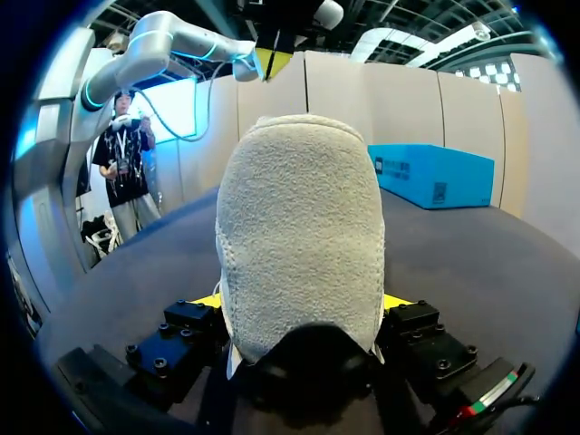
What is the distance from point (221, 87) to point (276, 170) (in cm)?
213.6

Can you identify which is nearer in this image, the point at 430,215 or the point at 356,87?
the point at 430,215

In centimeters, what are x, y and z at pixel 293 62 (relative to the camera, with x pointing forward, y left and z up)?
(126.5, 8.6, 145.0)

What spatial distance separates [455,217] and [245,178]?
16.25 inches

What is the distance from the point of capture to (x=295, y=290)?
0.199 ft

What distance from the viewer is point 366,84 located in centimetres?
143.5

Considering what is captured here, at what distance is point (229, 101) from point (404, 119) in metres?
1.746

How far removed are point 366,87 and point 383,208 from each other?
1.743 m

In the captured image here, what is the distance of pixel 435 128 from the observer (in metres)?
1.394

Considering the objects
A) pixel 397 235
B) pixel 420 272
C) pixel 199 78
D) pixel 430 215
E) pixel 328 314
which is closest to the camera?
pixel 328 314

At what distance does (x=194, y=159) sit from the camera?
1.616 meters

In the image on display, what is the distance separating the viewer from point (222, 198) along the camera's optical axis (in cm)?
6.9

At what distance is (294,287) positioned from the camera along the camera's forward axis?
6.1 centimetres

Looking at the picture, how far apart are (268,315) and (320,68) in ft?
6.121

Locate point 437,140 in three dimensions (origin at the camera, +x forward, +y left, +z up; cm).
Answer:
(143.6, -135.5, 83.6)

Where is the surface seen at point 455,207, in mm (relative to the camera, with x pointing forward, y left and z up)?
(355, -373, 39)

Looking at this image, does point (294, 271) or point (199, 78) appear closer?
point (294, 271)

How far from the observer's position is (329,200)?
0.064 m

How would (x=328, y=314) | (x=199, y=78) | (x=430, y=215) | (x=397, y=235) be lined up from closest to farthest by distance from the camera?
(x=328, y=314), (x=397, y=235), (x=430, y=215), (x=199, y=78)

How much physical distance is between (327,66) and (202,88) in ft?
4.097

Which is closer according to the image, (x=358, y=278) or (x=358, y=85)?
(x=358, y=278)

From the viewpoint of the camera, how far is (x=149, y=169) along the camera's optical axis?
158.8cm

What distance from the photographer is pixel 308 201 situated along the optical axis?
0.063 metres
